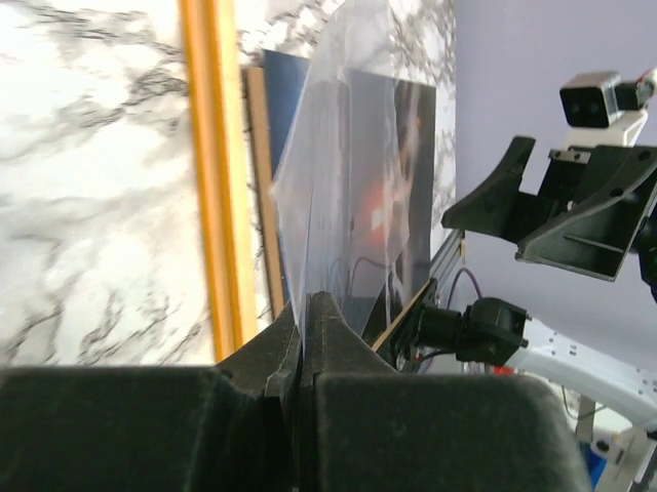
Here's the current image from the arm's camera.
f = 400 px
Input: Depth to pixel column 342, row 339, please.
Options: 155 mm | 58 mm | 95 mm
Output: 95 mm
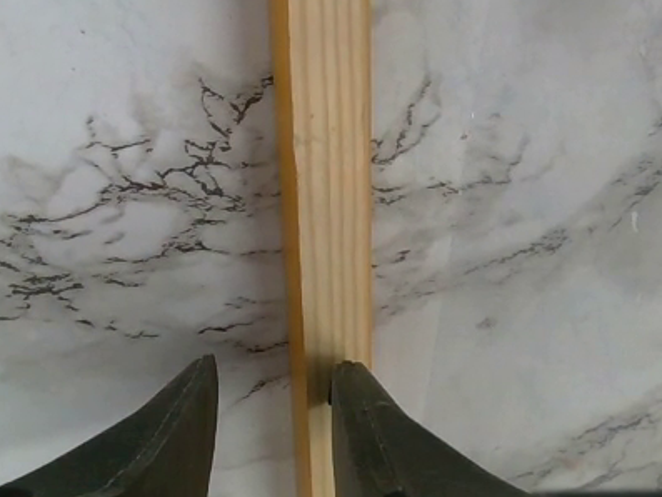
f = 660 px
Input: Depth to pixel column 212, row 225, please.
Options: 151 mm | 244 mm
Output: 151 mm
